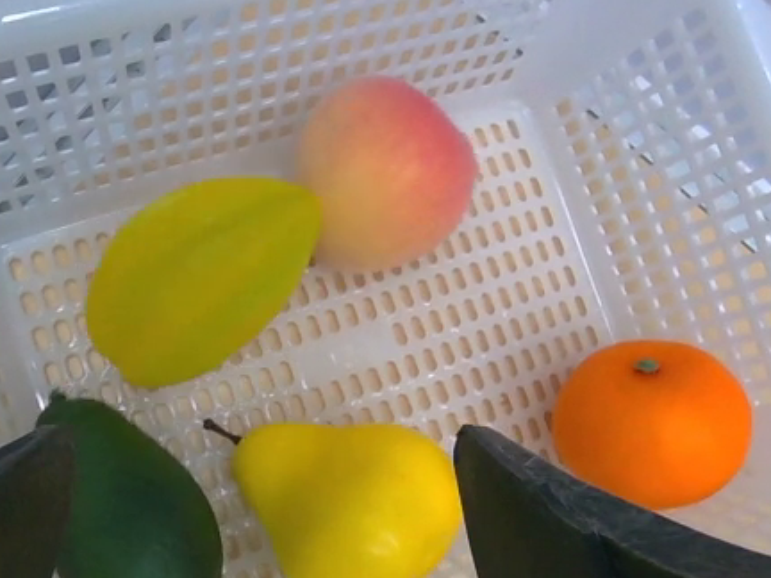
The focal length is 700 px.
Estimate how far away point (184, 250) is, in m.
0.25
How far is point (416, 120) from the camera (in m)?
0.26
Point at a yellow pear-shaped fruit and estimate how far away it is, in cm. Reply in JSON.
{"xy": [352, 514], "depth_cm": 23.5}
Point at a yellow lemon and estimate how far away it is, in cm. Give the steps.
Location: (200, 277)
Opposite edges: (105, 355), (297, 185)
Size in the image = sqrt((297 - 105)**2 + (355 - 185)**2) = 256 px
Physical size ~ 9.6 cm
Distance from the camera = focal length * physical size / size in the image = 700 * 9.6 / 256 = 26.2 cm
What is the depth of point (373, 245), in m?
0.27
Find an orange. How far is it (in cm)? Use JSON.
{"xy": [652, 423], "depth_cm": 26.2}
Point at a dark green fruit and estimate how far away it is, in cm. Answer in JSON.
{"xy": [136, 521], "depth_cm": 23.3}
